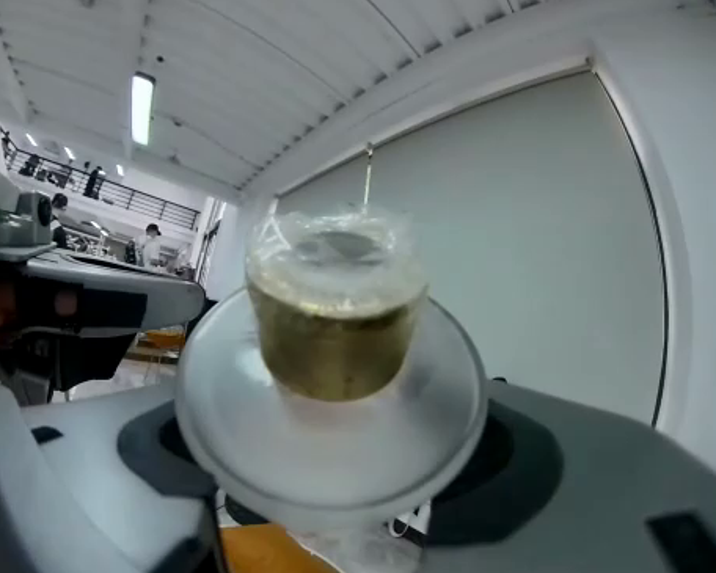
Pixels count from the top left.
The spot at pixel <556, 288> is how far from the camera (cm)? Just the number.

85

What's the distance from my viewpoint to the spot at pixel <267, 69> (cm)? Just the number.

126

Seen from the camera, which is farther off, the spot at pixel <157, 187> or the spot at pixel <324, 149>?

spot at pixel <157, 187>

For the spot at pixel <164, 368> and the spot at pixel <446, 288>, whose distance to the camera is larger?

spot at pixel <164, 368>

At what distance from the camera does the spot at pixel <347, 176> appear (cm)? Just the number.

192

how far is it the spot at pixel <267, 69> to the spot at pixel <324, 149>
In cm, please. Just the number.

86

